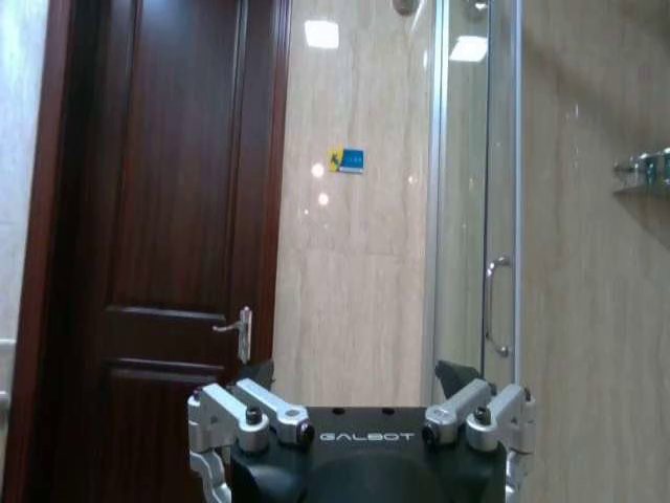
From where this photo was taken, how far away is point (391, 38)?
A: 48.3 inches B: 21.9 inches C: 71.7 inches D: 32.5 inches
A: 48.3 inches
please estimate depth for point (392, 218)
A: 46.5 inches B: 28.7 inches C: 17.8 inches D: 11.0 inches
A: 46.5 inches
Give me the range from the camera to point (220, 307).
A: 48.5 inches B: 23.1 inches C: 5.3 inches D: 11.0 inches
A: 48.5 inches
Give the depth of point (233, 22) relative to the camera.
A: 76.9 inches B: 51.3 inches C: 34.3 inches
B: 51.3 inches
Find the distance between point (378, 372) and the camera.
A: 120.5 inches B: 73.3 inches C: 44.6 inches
C: 44.6 inches
